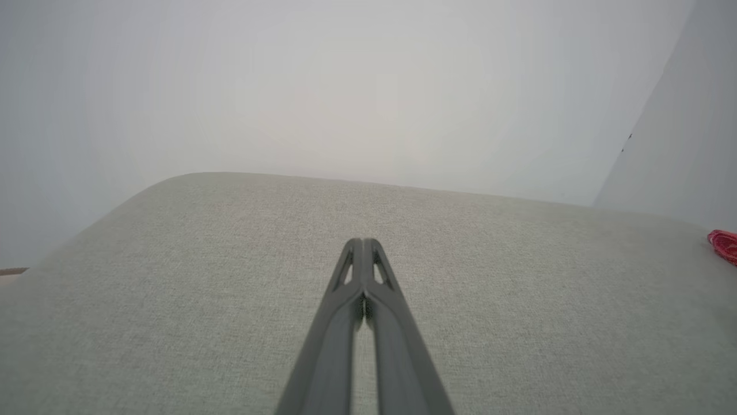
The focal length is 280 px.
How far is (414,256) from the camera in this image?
31.8cm

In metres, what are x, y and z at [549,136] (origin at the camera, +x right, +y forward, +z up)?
(0.433, 0.671, 0.148)

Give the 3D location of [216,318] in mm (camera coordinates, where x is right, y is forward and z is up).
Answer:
(-127, 232, -100)

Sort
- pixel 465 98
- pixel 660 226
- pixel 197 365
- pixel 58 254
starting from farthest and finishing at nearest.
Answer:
1. pixel 465 98
2. pixel 660 226
3. pixel 58 254
4. pixel 197 365

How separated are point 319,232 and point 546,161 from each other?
62.9 cm

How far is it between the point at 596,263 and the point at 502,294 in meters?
0.158

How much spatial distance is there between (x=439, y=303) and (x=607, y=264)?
23.9 centimetres

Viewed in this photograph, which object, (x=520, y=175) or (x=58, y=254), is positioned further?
(x=520, y=175)

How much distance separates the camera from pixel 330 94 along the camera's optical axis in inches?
23.73

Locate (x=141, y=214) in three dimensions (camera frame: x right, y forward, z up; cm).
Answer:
(-30.7, 37.1, -2.2)

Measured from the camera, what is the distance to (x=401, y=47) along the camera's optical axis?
56.6 cm

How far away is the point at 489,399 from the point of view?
0.201 meters

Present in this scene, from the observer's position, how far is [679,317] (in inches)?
10.82

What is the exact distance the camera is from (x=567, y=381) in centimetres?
21.4

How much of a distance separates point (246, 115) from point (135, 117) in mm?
246

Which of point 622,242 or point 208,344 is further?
point 622,242

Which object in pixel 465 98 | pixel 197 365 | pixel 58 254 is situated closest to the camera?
pixel 197 365

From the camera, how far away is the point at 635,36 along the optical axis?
0.573m

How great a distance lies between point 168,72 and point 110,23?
129 millimetres

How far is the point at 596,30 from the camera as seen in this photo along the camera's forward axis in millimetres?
565

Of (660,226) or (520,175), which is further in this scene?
(520,175)

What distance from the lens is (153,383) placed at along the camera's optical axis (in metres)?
0.184

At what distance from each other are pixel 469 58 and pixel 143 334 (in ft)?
2.181
